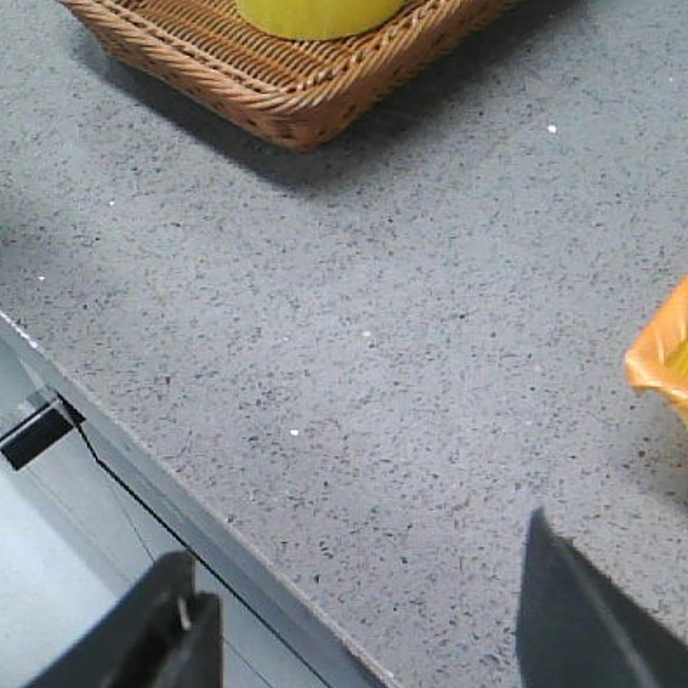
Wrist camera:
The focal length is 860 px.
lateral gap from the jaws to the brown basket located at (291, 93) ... left: 3.1 centimetres
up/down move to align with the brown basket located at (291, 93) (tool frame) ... up: 5.2 centimetres
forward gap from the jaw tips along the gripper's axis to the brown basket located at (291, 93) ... 33.2 centimetres
